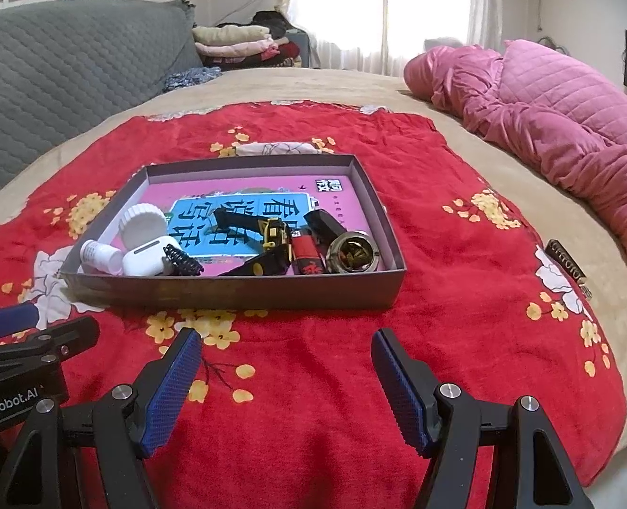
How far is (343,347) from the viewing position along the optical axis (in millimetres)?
203

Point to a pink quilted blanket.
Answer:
[569,120]

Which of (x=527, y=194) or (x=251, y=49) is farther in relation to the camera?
(x=251, y=49)

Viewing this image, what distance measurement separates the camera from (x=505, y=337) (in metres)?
0.202

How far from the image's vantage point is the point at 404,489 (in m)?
0.121

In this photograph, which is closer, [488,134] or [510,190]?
[510,190]

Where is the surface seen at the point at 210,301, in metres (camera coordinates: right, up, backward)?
(-0.080, -0.037, -0.216)

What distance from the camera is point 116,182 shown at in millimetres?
374

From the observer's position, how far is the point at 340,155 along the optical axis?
379 mm

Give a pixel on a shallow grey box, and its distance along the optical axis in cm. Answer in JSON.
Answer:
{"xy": [237, 293], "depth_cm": 21.1}

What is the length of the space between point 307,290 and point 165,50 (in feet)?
5.288

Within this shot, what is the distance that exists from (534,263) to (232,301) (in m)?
0.328

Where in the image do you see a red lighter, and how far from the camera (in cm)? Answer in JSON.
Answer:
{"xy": [307, 256], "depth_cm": 24.8}

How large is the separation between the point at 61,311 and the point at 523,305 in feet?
1.390

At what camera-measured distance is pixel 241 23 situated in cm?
200.6

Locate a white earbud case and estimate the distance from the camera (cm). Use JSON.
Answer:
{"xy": [146, 258], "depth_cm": 22.4}

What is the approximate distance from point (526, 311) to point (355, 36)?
2870 millimetres

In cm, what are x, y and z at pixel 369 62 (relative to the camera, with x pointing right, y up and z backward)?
(56.9, 182.9, -232.3)

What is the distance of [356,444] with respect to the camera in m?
0.145

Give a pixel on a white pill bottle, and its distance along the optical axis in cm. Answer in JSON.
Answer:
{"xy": [101, 256], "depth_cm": 21.8}

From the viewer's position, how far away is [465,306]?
8.80 inches

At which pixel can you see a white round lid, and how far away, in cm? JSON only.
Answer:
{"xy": [143, 225], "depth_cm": 23.7}
